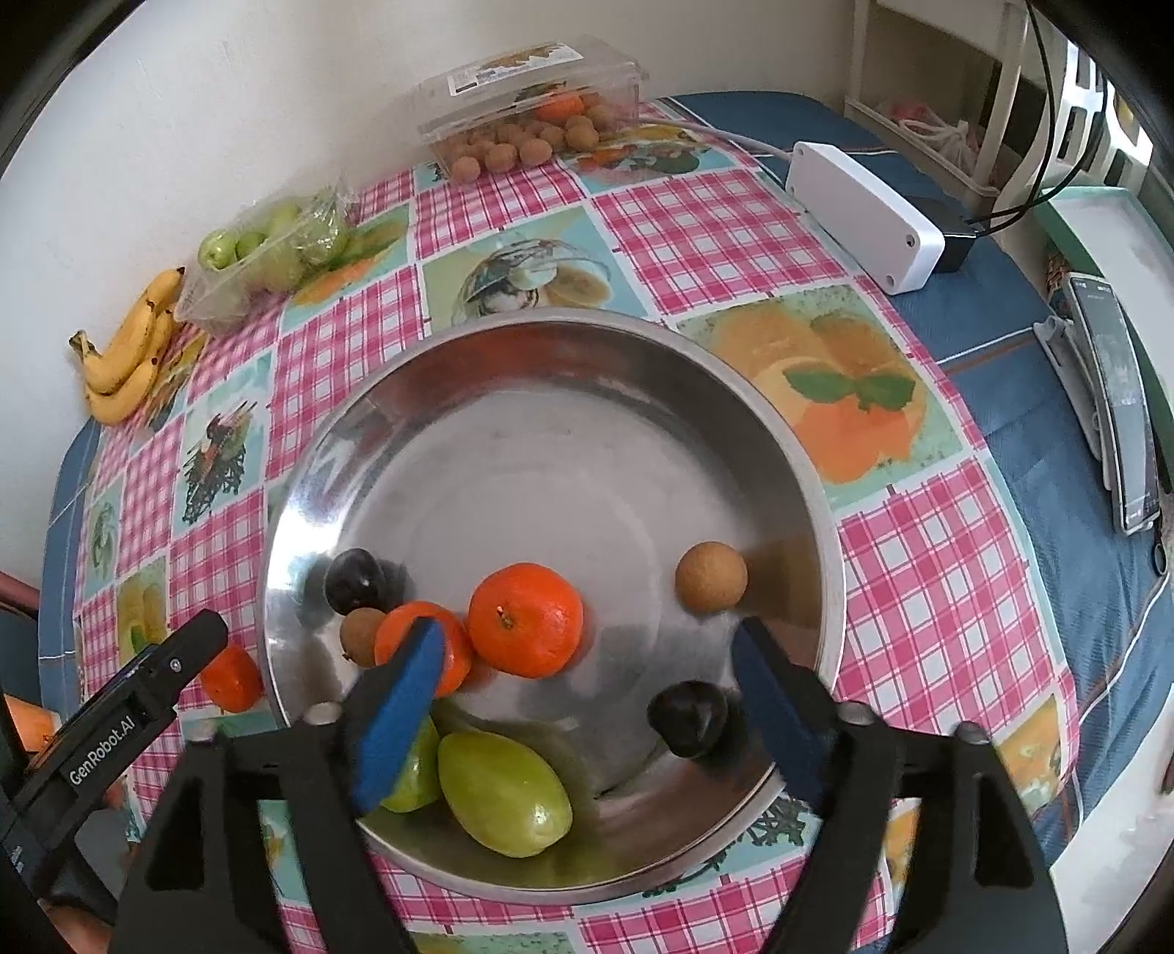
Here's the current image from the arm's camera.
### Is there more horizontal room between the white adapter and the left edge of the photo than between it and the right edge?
yes

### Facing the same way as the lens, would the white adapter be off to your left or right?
right

